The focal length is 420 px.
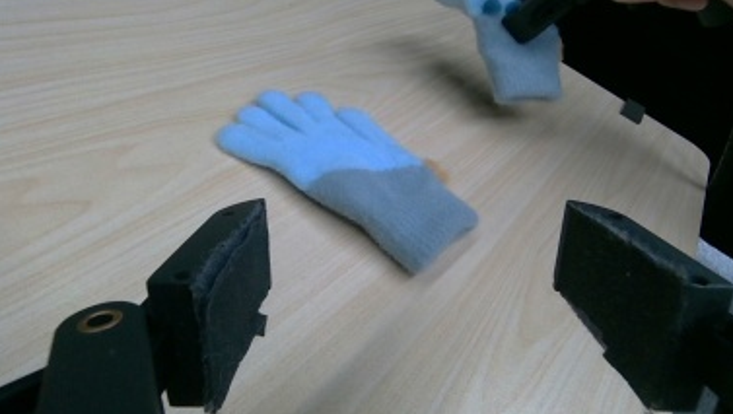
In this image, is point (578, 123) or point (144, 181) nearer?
point (144, 181)

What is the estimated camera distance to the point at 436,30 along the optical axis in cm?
39.8

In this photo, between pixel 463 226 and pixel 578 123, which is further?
pixel 578 123

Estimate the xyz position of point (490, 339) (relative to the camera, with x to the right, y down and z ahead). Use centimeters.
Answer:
(5.4, 5.8, 18.3)

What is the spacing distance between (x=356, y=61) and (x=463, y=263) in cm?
18.0

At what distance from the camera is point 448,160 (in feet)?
0.864

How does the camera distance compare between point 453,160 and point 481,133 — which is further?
point 481,133

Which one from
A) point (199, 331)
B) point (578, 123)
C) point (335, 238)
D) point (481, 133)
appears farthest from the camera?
point (578, 123)

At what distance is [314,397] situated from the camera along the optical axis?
0.478 ft

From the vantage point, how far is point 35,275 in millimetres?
146

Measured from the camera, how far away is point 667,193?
1.045 feet

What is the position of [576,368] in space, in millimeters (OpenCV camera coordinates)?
(93, 72, 185)

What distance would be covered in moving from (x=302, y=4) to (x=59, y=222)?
0.858 feet

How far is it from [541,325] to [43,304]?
0.648 ft

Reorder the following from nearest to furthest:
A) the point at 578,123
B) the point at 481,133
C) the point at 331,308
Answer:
the point at 331,308 < the point at 481,133 < the point at 578,123

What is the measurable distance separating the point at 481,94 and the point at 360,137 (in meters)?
0.149

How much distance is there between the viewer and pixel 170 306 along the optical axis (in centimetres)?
6.5

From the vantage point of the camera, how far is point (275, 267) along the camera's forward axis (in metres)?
0.175

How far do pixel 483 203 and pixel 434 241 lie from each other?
69 millimetres

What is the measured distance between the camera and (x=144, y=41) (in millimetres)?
252

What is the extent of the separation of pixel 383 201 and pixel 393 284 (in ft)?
0.126

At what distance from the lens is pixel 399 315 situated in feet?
0.582

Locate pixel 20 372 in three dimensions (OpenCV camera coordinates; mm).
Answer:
(-102, 49, 127)
